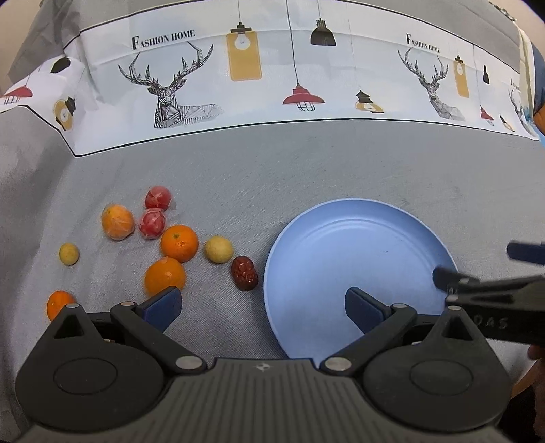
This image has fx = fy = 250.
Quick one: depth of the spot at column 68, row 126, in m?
0.32 m.
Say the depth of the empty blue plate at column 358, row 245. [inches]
10 in.
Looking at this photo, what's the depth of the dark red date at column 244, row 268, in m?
0.23 m.
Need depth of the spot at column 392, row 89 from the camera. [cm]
47 cm.
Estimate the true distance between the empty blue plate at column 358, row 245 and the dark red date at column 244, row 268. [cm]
12 cm.
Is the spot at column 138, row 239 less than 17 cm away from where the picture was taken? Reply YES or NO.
NO.
